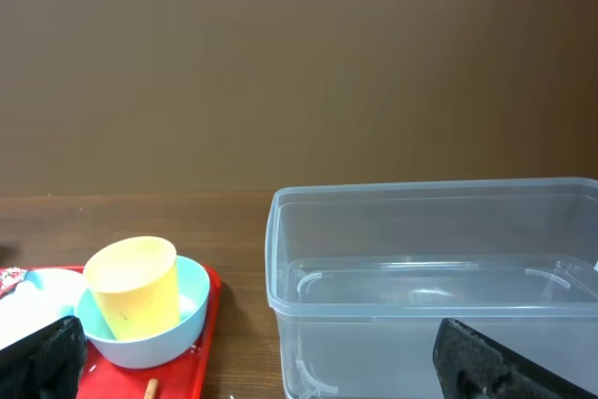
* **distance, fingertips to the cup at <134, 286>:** 9.1 inches
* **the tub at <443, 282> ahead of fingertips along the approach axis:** 9.8 inches
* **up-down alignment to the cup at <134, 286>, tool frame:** 4.6 inches down
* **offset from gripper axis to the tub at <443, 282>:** 7.7 inches to the right, 6.7 inches down
